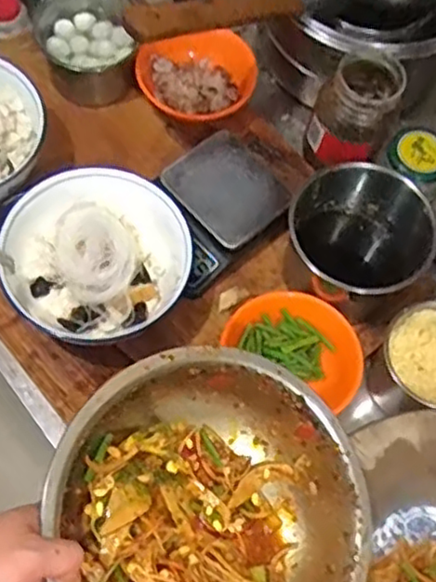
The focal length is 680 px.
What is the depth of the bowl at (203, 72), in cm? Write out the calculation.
Edges: (134, 73), (258, 73)
Real span ≈ 15.5 cm
Span in the image = 258 − 134 = 124 px
Depth = focal length × real span ÷ span in the image = 680 × 15.5 ÷ 124 = 85.0 cm
